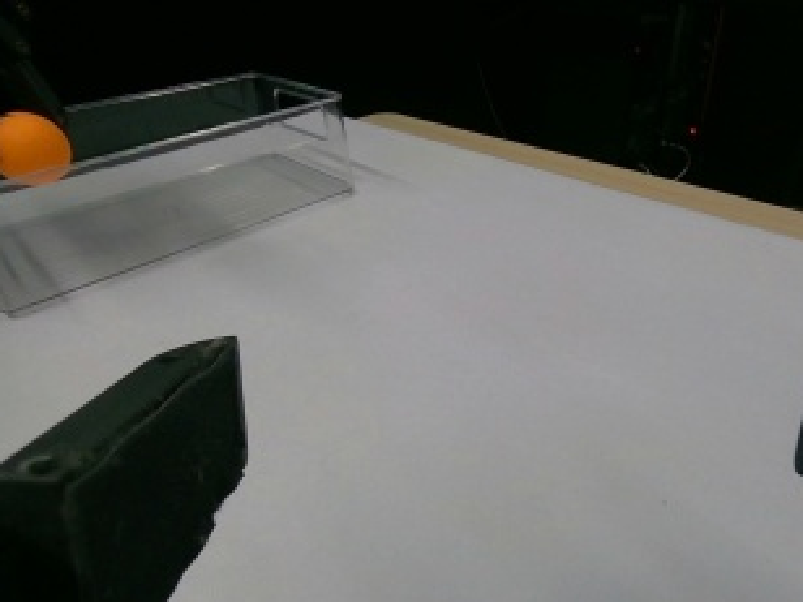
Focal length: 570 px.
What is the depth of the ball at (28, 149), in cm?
31.8
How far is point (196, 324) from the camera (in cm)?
32.1
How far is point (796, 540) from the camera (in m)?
0.19
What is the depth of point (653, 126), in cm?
150.3
